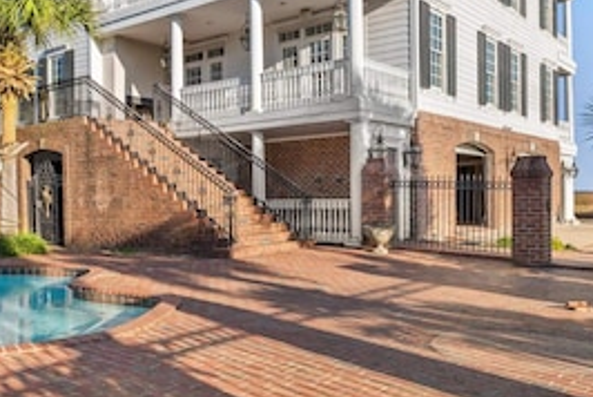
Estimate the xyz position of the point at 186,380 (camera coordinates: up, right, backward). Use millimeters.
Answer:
(-1306, -802, -4440)

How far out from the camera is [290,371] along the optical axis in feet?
15.3

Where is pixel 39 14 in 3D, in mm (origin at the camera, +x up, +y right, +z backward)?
(4067, -5699, -13513)

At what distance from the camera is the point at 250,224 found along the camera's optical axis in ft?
43.6

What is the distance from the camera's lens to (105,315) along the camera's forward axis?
7788 millimetres

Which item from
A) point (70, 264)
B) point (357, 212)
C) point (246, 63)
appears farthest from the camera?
point (246, 63)

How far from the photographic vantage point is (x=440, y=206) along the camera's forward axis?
15232 millimetres

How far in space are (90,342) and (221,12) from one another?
519 inches

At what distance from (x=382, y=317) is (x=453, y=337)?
105 cm

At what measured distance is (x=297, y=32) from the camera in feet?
57.8

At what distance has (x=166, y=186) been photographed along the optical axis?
1320cm

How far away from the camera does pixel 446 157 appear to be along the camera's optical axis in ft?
53.1

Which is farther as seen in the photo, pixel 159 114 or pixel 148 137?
pixel 159 114

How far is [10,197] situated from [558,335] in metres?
14.1

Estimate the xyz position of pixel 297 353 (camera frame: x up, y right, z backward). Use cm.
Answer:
(-129, 0, -517)

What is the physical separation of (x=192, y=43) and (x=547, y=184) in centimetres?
1293

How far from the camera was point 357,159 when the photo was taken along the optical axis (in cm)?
1364

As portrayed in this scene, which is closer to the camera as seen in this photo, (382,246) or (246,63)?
(382,246)

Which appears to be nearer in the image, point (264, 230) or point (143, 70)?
point (264, 230)

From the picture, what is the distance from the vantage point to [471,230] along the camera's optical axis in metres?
17.2

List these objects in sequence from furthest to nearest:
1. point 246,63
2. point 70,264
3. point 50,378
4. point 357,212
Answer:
point 246,63 → point 357,212 → point 70,264 → point 50,378

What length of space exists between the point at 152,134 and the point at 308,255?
4.77 m

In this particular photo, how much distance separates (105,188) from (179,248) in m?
2.73
